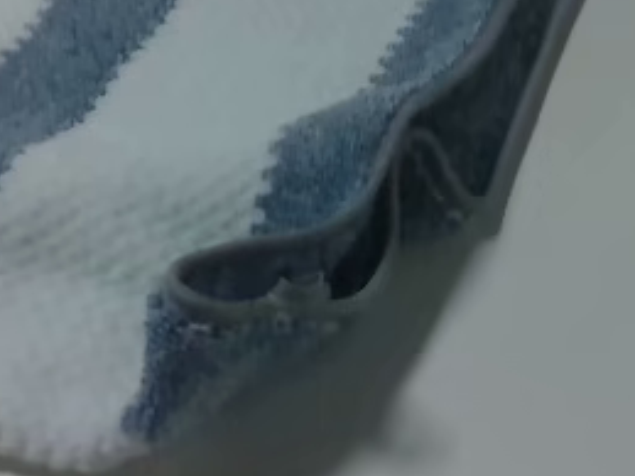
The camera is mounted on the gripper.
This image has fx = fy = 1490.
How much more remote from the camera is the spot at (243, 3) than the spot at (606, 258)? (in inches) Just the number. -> 2.8
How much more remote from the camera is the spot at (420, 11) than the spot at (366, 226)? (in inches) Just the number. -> 2.7
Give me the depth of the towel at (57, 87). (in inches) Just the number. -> 20.5
